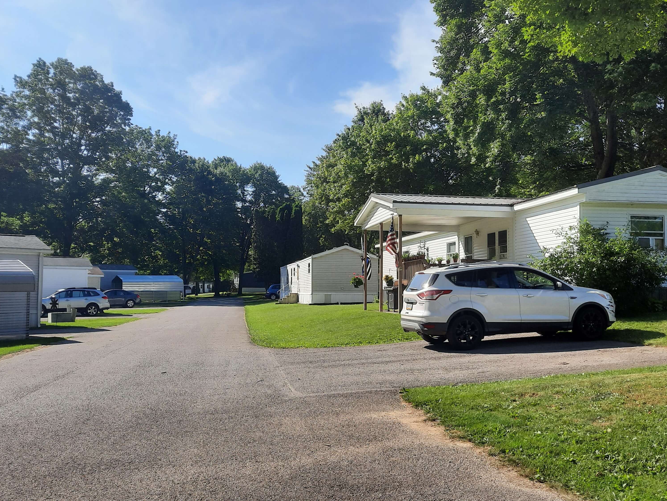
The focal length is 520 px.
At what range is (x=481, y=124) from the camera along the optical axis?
23299mm

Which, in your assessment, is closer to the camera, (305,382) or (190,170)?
(305,382)

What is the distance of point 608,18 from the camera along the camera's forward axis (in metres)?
10.5

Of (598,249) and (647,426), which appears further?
(598,249)

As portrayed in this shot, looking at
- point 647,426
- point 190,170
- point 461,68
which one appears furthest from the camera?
point 190,170

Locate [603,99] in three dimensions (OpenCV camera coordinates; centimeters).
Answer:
(1164, -647, 2236)

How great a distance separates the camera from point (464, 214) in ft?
59.3

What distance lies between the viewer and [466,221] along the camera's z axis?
2152 cm

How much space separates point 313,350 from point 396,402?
17.7 feet

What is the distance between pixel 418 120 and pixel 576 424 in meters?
35.2

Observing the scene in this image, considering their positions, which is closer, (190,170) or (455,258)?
(455,258)

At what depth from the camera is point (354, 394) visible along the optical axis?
278 inches

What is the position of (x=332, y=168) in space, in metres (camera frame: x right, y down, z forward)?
(-0.09, -6.65, 42.66)

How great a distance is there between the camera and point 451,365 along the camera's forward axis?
8.90 metres

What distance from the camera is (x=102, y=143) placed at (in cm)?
5400

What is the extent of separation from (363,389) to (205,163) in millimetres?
63667

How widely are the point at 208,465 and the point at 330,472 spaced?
1065 millimetres

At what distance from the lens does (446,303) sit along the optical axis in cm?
1055

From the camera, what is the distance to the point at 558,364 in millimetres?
8440

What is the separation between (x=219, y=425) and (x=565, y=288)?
8.24m

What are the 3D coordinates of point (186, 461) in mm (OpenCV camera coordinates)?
(-1290, 1853, 4616)

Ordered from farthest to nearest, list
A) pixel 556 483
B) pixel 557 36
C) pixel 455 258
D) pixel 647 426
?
pixel 455 258 → pixel 557 36 → pixel 647 426 → pixel 556 483

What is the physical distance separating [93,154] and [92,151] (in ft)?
0.88
